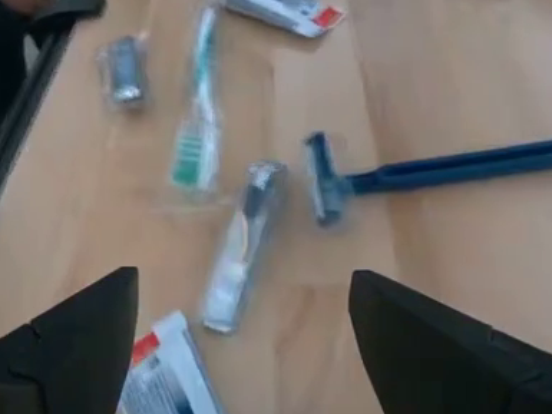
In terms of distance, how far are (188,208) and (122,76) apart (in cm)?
10.4

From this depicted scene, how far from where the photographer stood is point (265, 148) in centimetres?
23.0

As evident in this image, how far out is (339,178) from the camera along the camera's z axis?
20.2 centimetres

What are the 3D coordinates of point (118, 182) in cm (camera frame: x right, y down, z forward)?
(-8.0, -1.2, 22.7)

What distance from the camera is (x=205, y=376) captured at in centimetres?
15.6

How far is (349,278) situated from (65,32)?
0.284 metres

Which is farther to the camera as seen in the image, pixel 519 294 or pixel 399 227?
pixel 399 227

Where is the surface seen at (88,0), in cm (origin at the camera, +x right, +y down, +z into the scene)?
(-14.4, -15.9, 33.9)

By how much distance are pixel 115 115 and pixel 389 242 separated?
0.552 ft

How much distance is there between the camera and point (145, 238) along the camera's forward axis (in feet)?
0.671

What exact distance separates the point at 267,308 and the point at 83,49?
0.782 ft

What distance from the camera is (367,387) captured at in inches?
6.22

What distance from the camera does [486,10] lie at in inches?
10.88

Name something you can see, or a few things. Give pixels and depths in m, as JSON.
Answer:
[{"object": "blue razor", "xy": [459, 168], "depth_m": 0.202}, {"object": "green-bristled toothbrush", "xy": [191, 155], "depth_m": 0.218}]

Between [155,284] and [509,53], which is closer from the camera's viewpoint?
[155,284]

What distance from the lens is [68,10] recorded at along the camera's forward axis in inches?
13.08

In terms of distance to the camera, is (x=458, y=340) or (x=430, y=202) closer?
(x=458, y=340)

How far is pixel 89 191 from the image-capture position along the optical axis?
22.6cm
